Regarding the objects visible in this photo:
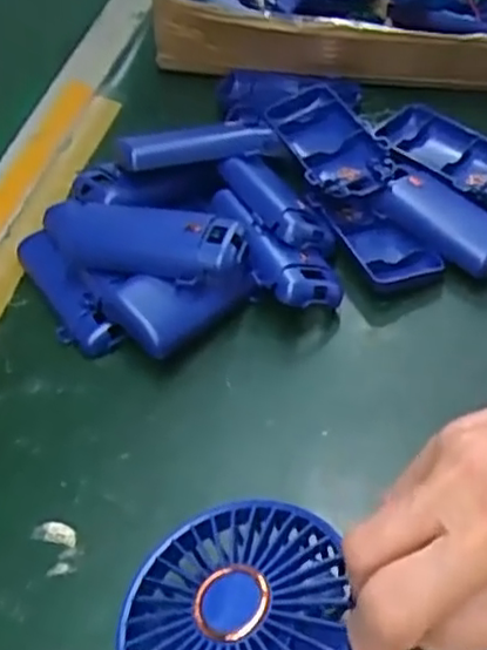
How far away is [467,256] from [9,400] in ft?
0.82

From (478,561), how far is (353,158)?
291mm

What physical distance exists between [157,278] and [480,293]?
171 mm

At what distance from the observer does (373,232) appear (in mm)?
420

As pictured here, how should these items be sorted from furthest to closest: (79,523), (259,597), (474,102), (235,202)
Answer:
(474,102) → (235,202) → (79,523) → (259,597)

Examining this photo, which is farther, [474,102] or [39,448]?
[474,102]

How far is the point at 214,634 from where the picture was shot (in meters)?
0.24

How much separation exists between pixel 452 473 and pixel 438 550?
0.90 inches

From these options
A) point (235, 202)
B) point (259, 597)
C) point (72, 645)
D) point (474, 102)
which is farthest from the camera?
point (474, 102)

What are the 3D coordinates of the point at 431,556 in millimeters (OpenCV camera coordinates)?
(52, 64, 199)

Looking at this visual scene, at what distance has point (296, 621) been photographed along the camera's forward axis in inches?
9.37

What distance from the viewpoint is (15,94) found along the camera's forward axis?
0.83 m

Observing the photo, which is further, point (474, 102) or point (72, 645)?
point (474, 102)

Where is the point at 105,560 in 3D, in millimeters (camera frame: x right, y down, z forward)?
(-59, 101, 317)

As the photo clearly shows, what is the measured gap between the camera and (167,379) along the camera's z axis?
371mm

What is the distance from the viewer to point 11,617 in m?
0.30

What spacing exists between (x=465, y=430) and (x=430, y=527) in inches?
1.26

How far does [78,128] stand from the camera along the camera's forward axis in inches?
19.96

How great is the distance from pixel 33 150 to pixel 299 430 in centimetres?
28.9

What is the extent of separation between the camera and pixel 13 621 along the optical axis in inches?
11.97

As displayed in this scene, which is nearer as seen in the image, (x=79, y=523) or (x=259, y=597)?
(x=259, y=597)

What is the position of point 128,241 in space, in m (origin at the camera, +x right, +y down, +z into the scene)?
(-0.060, -0.043, 0.386)

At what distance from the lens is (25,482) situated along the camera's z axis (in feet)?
1.12
